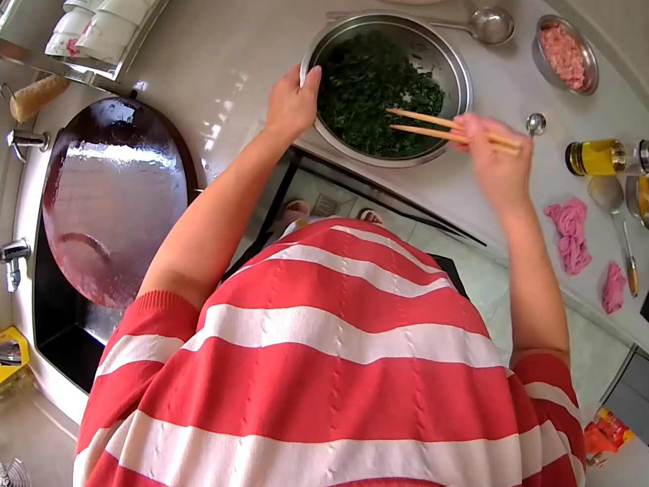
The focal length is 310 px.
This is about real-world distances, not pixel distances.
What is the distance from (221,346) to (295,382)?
0.050 meters

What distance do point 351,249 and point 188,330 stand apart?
173mm

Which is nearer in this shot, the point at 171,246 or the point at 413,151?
the point at 171,246

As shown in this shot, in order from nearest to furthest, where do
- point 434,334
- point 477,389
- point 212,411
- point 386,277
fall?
point 212,411
point 477,389
point 434,334
point 386,277

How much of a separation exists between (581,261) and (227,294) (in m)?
0.645

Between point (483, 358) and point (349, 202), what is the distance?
3.585 feet

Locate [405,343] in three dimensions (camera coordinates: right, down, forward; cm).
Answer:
(5.5, 6.8, 19.4)

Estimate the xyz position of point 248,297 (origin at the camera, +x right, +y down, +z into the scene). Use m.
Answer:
(-0.054, 0.038, 0.211)

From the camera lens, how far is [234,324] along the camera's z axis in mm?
190

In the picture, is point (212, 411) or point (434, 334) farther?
point (434, 334)

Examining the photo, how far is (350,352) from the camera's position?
188mm

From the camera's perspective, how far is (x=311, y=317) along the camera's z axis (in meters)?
0.193

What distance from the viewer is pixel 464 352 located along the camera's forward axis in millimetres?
197

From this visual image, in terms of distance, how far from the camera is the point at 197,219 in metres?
0.290

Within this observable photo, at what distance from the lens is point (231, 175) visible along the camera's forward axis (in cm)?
32.2

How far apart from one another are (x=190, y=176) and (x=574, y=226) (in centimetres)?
66.9

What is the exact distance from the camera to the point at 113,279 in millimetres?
442

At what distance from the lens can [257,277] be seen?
0.229 metres

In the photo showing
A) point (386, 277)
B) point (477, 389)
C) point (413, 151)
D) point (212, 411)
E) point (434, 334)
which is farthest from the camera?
point (413, 151)

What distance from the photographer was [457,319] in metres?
0.217

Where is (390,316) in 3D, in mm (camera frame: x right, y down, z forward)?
(51, 56, 227)

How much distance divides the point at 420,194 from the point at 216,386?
40.4 cm
